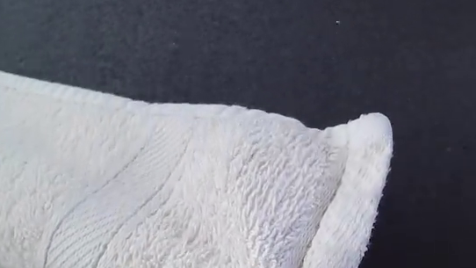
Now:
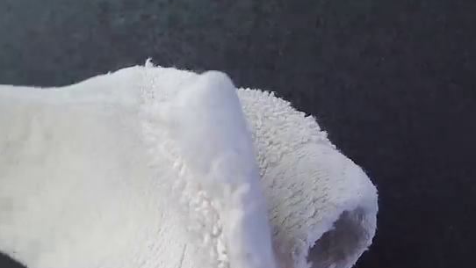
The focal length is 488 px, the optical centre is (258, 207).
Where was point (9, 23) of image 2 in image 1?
out of view
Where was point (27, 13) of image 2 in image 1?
out of view
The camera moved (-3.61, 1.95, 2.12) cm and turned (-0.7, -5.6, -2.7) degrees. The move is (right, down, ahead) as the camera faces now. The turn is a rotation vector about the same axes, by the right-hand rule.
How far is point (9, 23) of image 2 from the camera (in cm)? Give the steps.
Same point in image 1: out of view, so can't triangulate
Depth by eye ≈ 30.6 cm
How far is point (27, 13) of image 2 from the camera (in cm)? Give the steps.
Same point in image 1: out of view, so can't triangulate
Depth by eye ≈ 30.0 cm
